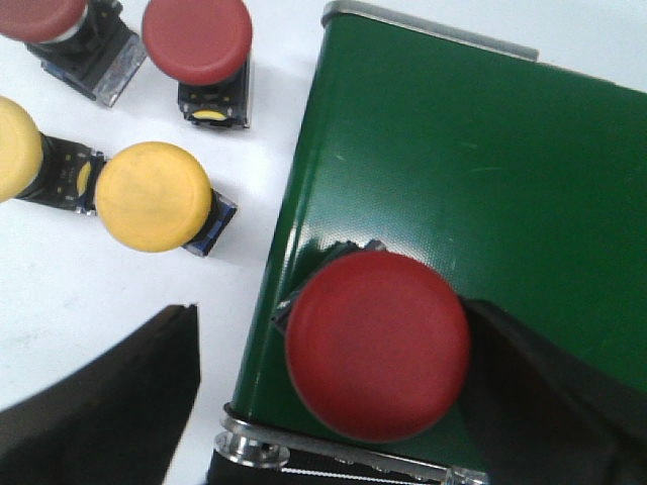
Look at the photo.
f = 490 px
Prompt: Tell me the distance from the viewpoint to the yellow button at <154, 189>.
Response: roughly 16.9cm

Prompt: Would a 4.8cm slot accommodate the yellow button at <154, 189> widthwise?
Response: yep

Prompt: Distance of the red button at <196, 39> from the lens?
Response: roughly 17.4cm

